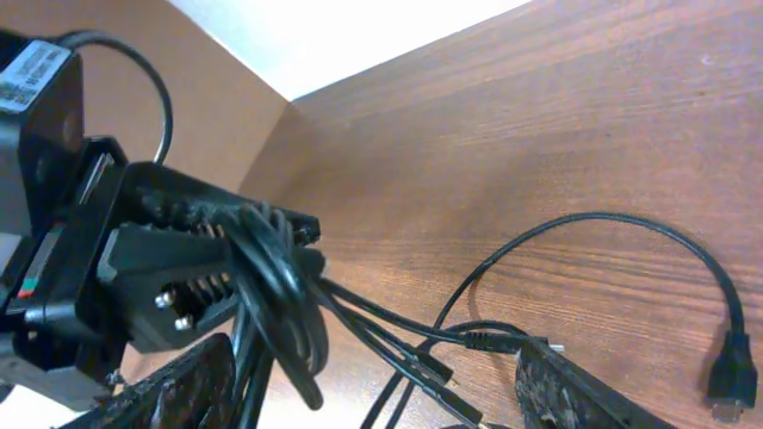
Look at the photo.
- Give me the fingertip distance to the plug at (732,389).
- 0.235 metres
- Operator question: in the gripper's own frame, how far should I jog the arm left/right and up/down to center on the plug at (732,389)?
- 0.194 metres to the right, 0.104 metres down
